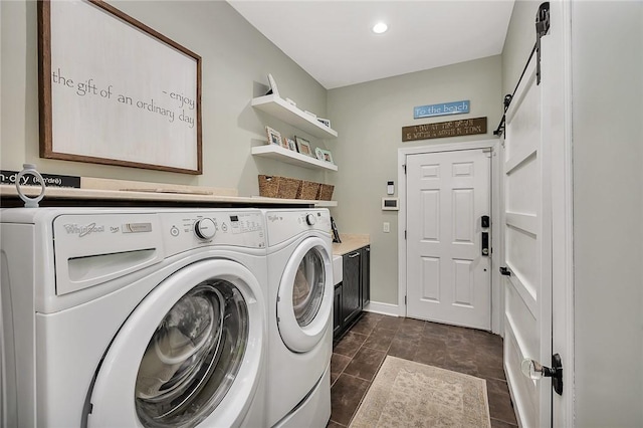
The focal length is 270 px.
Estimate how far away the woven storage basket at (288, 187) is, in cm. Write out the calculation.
Edges: (279, 187), (299, 187)
True span ~ 17.8 cm
Span in the image = 299 - 279 = 20 px
Distance from the camera = focal length * true span / span in the image = 270 * 17.8 / 20 = 240.3 cm
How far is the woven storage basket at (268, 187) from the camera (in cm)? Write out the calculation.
Edges: (268, 175), (268, 197)
True span ~ 18.5 cm
Span in the image = 197 - 175 = 22 px
Distance from the camera = focal length * true span / span in the image = 270 * 18.5 / 22 = 227.0 cm
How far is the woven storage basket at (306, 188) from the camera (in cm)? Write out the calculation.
Edges: (298, 188), (318, 192)
True span ~ 19.7 cm
Span in the image = sqrt((318 - 298)**2 + (192 - 188)**2) = 20 px
Distance from the camera = focal length * true span / span in the image = 270 * 19.7 / 20 = 265.9 cm
